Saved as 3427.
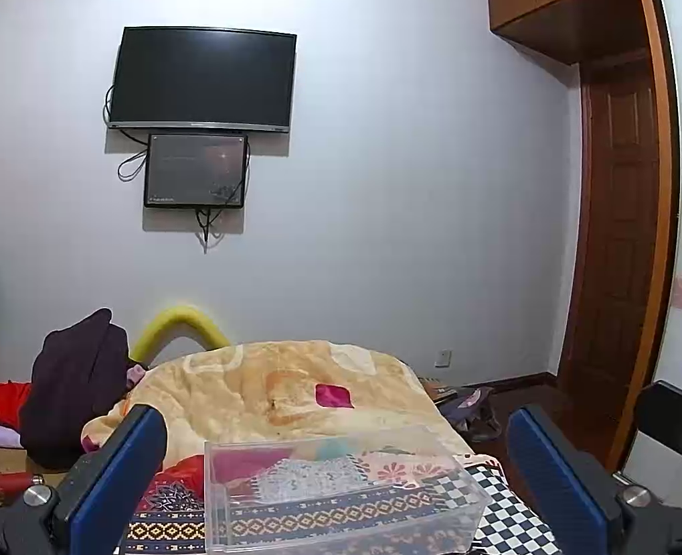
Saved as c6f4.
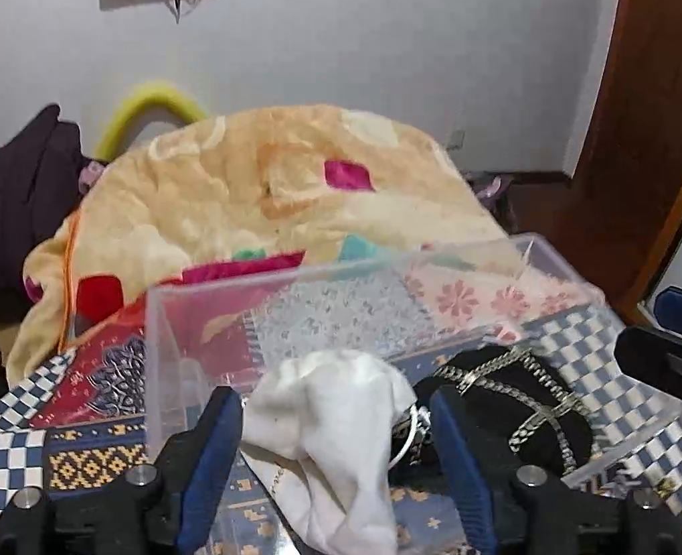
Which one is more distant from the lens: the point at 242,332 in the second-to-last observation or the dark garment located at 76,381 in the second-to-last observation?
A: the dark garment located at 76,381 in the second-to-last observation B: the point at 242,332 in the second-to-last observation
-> B
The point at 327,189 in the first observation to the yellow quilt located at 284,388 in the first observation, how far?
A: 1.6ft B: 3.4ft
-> B
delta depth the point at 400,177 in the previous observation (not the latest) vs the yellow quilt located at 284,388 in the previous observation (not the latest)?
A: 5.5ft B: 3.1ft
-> B
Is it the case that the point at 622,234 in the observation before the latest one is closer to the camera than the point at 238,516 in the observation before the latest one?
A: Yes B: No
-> B
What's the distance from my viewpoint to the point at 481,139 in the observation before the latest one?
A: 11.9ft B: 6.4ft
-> B
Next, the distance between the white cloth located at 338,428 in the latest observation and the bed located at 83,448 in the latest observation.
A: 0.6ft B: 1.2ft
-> A
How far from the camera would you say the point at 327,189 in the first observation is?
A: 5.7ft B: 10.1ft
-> A
